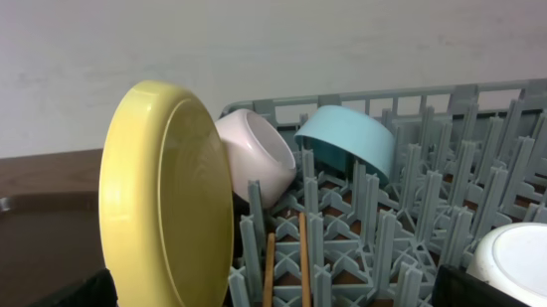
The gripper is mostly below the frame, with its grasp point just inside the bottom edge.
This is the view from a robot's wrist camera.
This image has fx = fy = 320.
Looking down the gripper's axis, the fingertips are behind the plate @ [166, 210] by three inches.
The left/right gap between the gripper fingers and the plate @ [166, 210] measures two inches left.
